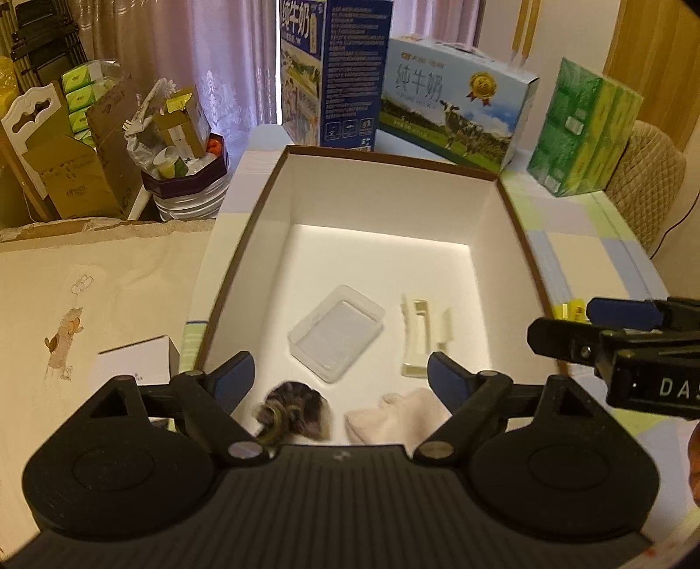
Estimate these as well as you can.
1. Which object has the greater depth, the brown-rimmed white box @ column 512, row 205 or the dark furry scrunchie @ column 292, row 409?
the brown-rimmed white box
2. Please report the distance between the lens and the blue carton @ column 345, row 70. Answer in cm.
around 36 centimetres
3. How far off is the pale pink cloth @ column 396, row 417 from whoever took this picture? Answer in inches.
around 8 inches
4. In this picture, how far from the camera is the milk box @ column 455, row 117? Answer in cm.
around 49 centimetres
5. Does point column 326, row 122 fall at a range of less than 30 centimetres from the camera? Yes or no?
no
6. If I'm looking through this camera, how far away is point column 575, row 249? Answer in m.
around 0.44 metres
